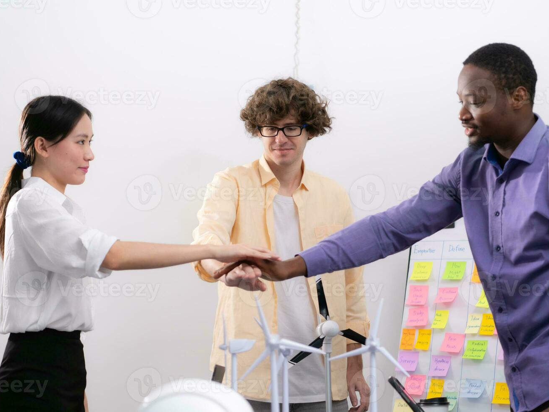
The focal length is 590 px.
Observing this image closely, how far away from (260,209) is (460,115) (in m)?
0.94

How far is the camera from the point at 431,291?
332 centimetres

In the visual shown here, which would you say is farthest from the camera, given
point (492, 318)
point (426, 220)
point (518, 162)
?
point (492, 318)

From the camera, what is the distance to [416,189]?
3.50 meters

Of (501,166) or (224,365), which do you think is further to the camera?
(224,365)

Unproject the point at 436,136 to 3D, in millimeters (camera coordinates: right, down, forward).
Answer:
(969, -415, 3482)

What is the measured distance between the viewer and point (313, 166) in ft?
11.6

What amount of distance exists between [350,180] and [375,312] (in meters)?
0.81

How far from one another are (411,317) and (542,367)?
1.67 metres

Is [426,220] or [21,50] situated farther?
[21,50]

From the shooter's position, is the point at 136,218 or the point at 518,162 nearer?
the point at 518,162

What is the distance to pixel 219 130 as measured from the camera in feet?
11.6

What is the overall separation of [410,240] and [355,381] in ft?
2.31

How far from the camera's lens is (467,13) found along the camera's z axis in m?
3.46

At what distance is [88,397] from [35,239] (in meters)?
1.95

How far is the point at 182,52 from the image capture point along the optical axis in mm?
3547

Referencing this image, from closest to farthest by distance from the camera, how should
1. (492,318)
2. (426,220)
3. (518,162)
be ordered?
(518,162) → (426,220) → (492,318)

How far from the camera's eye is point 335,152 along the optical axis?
353 cm

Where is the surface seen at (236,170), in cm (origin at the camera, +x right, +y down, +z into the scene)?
(-16, -15, 256)

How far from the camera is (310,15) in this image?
11.6 ft

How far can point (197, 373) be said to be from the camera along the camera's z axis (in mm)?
3511

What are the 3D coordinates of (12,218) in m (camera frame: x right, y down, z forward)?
(-0.89, 0.04, 2.00)

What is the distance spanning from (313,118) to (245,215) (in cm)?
52
